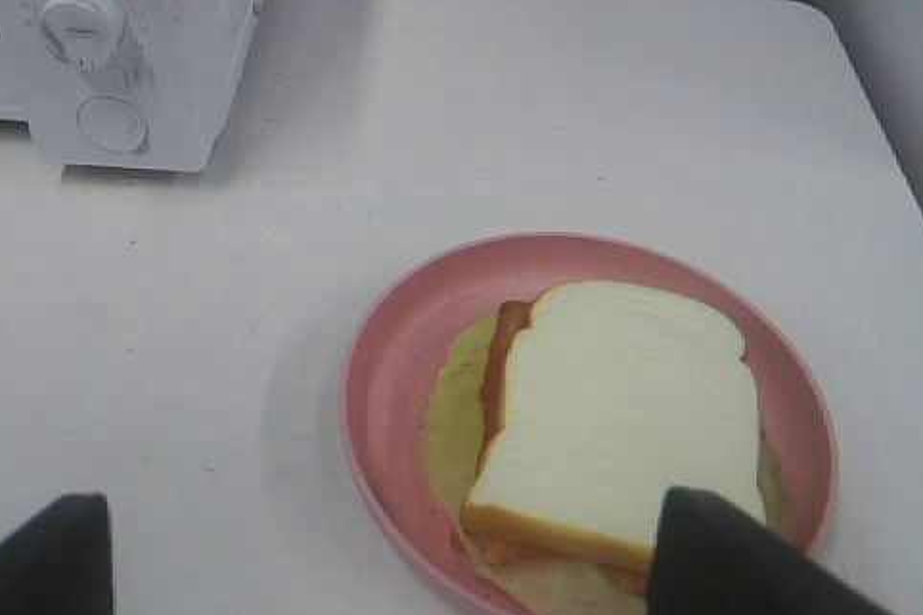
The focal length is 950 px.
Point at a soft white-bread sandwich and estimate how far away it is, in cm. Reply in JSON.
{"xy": [619, 391], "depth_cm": 39.2}
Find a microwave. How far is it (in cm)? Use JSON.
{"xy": [83, 14], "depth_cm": 43.9}
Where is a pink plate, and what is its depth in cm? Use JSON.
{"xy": [397, 353], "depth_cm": 45.2}
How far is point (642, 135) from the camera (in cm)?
58.3
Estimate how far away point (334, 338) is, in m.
0.47
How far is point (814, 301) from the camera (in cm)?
49.3
